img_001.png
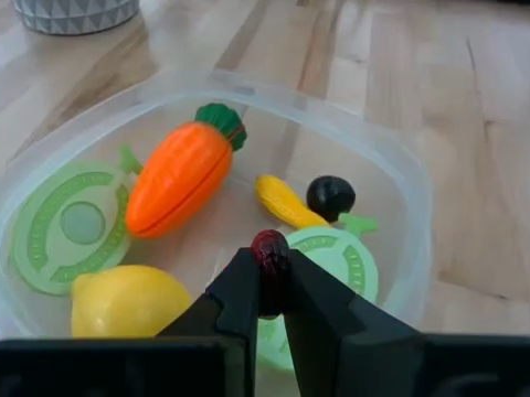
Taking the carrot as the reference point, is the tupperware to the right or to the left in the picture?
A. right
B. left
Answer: A.
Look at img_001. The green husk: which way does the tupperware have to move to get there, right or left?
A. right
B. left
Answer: B.
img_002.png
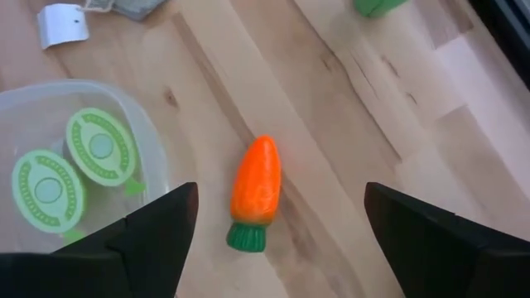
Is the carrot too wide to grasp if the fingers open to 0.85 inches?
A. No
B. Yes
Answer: B.
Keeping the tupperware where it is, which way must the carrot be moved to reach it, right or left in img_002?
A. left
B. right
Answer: A.
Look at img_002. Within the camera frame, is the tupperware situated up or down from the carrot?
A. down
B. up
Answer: B.
